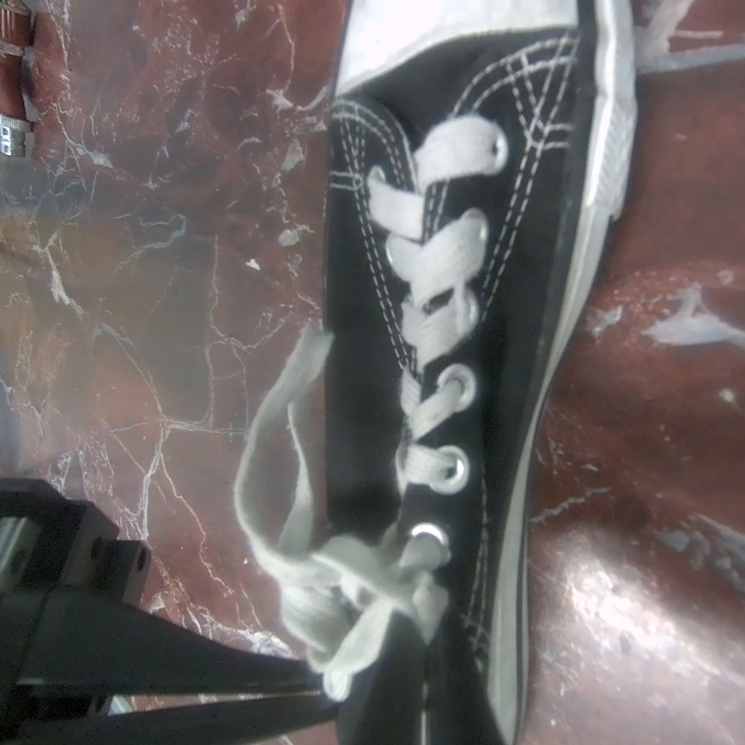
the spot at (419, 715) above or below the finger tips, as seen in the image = below
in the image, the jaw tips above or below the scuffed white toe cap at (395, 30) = below
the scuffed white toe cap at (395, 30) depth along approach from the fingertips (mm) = 63
